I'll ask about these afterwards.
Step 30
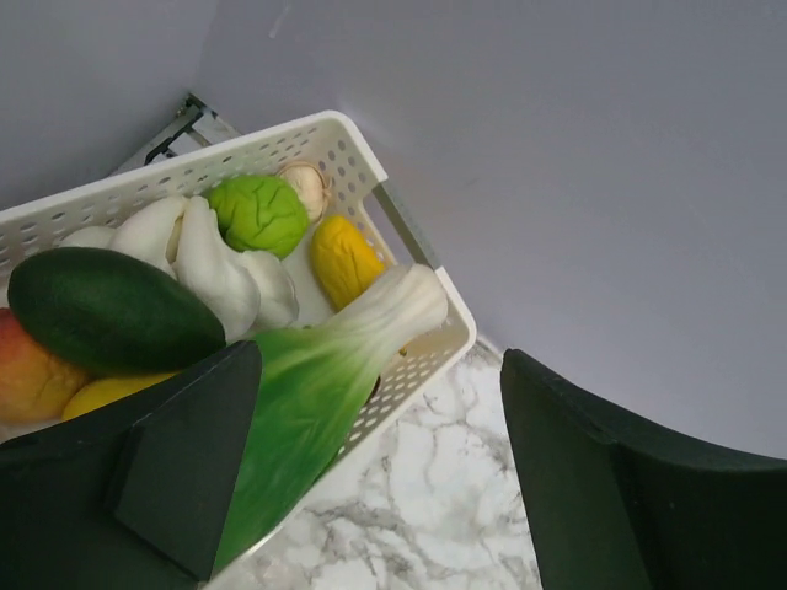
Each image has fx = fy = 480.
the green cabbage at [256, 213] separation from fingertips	208 millimeters
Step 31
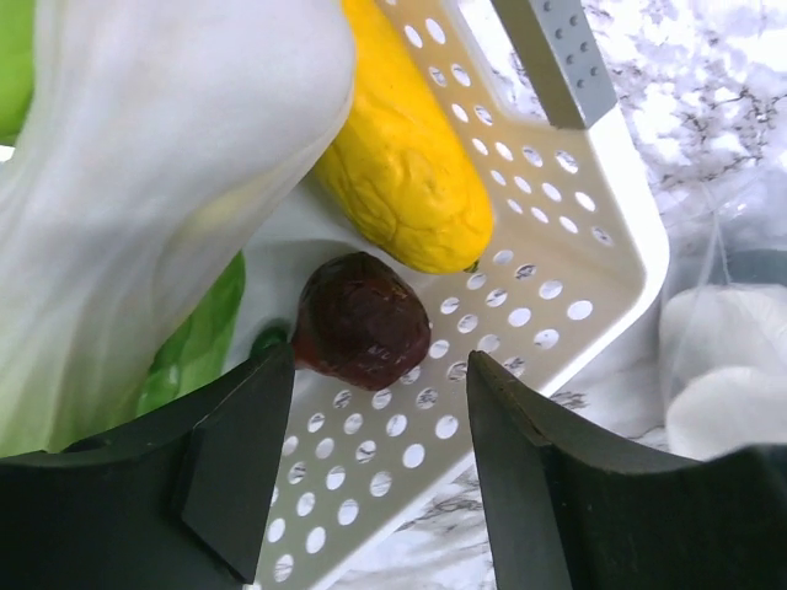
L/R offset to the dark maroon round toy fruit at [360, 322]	left by 6 millimeters
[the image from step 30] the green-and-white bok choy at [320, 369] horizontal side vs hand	left
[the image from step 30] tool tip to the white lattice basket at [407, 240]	239 millimeters
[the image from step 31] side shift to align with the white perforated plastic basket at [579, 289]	right by 69 millimeters
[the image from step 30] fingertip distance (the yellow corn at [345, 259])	236 millimeters
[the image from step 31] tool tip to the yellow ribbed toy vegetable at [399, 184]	54 millimeters
